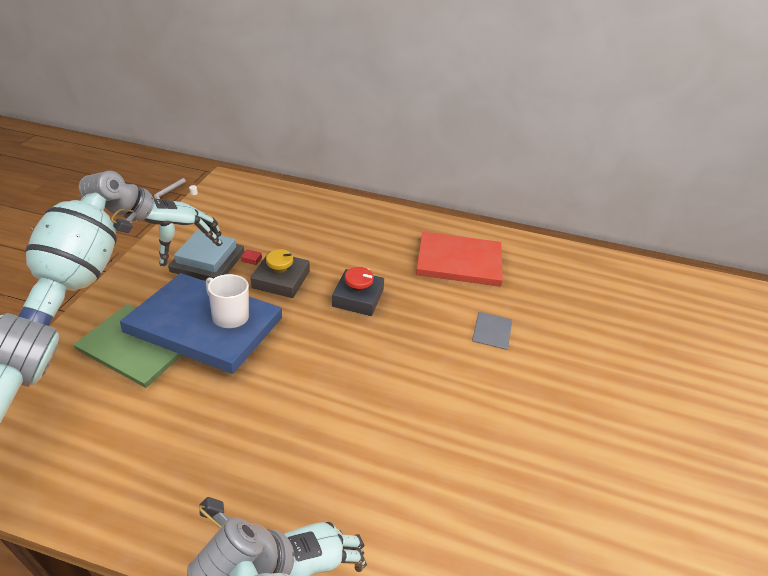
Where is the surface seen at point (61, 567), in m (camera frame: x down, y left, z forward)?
(0.693, 0.800, 1.352)

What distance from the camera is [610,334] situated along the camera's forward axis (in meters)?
1.408

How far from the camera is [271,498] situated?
102.7 cm

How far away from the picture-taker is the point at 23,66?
10.904ft

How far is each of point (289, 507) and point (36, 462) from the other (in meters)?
0.501

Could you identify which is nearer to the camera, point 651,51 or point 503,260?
point 503,260

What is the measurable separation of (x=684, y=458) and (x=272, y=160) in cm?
272.3

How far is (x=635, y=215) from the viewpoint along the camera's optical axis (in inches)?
112.21

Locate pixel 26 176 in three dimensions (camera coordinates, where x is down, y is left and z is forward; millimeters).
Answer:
(-636, 2040, 3108)

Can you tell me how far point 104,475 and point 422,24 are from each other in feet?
7.528

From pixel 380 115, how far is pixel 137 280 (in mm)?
1809

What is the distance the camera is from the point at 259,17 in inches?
107.43

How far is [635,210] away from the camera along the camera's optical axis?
283.3cm

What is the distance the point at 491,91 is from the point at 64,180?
241.0cm

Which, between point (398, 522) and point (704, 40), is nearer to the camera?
point (398, 522)

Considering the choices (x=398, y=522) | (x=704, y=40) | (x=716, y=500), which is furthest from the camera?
(x=704, y=40)

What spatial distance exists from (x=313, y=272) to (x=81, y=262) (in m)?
0.695

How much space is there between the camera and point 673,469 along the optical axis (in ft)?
3.697

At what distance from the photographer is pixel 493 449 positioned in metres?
1.135

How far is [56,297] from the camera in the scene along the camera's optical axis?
0.886 metres

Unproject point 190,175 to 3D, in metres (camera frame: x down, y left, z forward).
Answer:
(-0.666, 1.145, 3.224)

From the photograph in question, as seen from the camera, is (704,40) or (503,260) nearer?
(503,260)

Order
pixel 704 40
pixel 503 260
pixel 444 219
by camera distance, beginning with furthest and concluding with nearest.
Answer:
pixel 704 40
pixel 444 219
pixel 503 260
